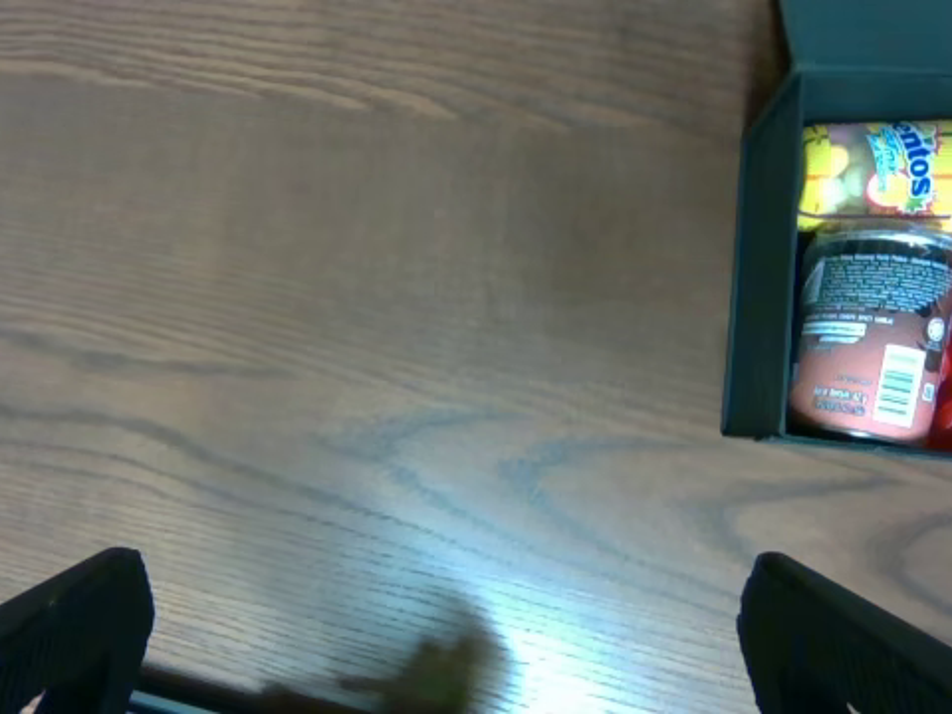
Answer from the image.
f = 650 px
how far left right up down to get on the yellow bottle seen at (903, 169)
[A] 23.3 centimetres right, 1.6 centimetres up
[B] 23.3 centimetres left, 1.6 centimetres up

[A]

How far forward must the end effector still travel before its fingertips draw level with the yellow bottle seen at (903, 169)?
[A] 36.4 centimetres
[B] 25.9 centimetres
[C] 51.2 centimetres
[D] 18.4 centimetres

[B]

